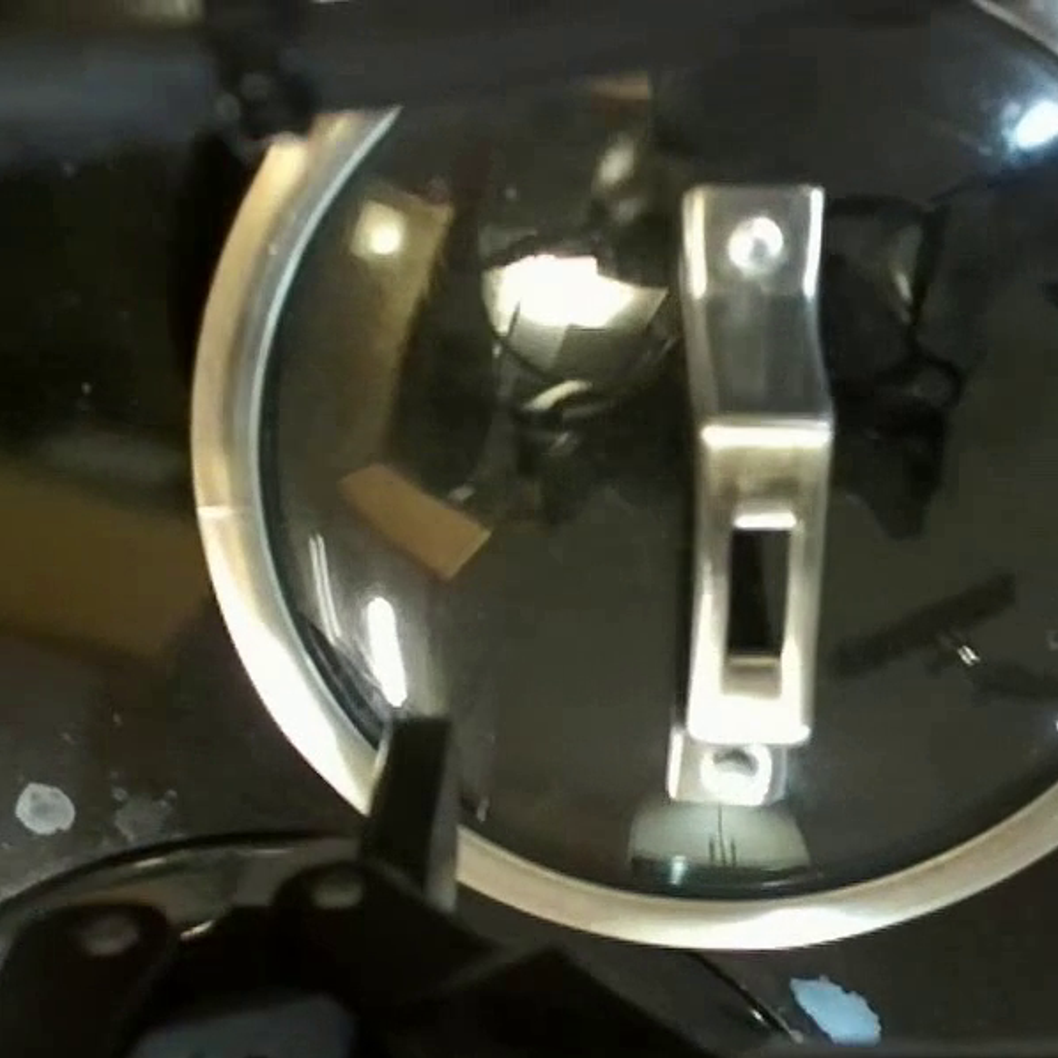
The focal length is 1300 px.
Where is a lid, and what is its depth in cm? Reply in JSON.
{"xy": [731, 519], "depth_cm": 17.4}
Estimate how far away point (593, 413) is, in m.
0.21
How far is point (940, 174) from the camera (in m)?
0.19
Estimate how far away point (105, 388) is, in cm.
21.6
